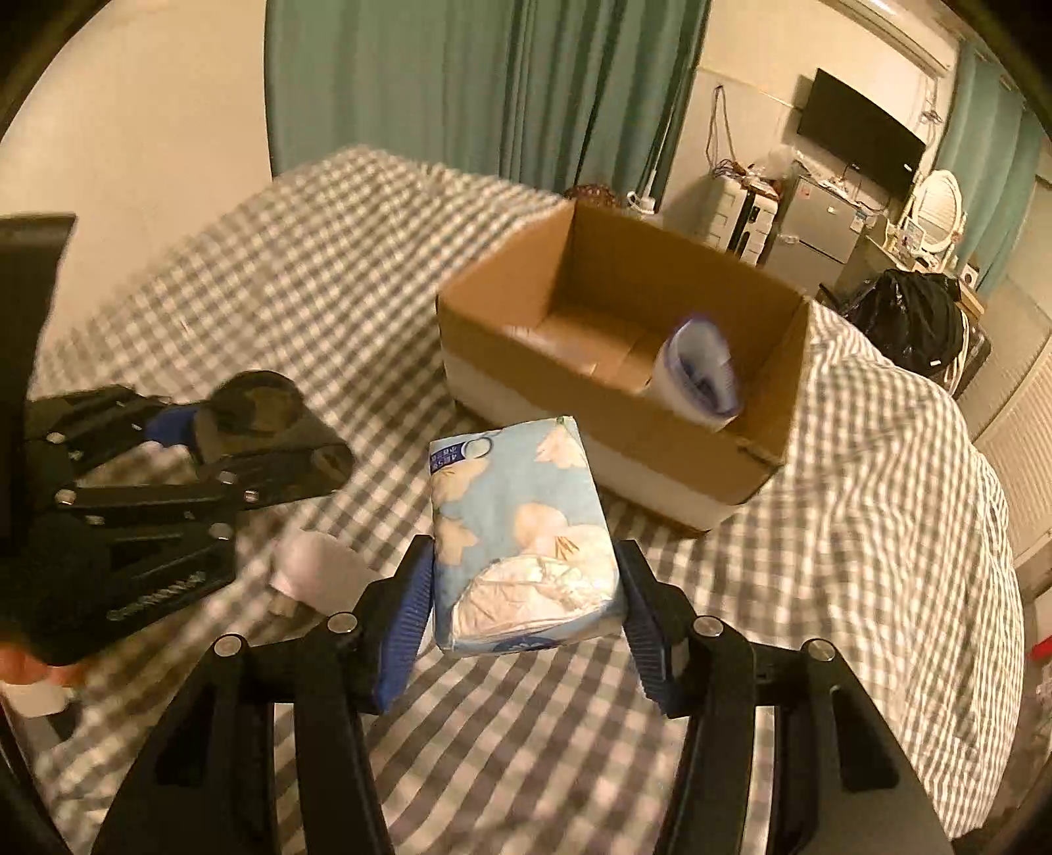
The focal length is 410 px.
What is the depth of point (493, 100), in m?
1.49
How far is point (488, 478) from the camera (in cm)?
11.8
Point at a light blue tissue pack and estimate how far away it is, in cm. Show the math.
Location: (520, 527)
Edge pixels: (434, 555), (606, 522)
Apparent span = √((606 - 434)² + (555 - 522)²) = 175 px
Actual span ≈ 4.7 cm
Distance from the camera = focal length · actual span / apparent span = 410 · 4.7 / 175 = 11.0 cm
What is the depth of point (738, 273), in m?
0.27
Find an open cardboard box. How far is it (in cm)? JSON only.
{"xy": [592, 401], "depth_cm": 20.5}
